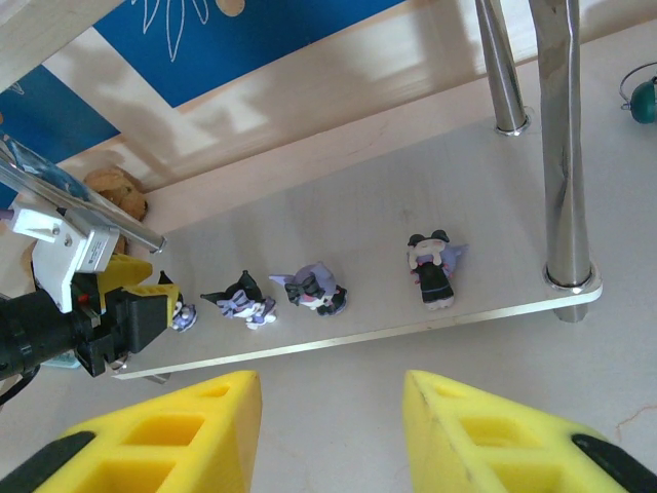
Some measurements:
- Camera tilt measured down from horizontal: 46 deg
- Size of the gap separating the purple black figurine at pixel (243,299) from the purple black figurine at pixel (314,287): 3.0 cm
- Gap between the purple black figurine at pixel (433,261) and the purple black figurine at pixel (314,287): 6.1 cm
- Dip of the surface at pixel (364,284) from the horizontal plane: 0 deg
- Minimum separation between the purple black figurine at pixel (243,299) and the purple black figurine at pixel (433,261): 13.9 cm
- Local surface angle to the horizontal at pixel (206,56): 89 deg
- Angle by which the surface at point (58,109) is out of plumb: 0 deg
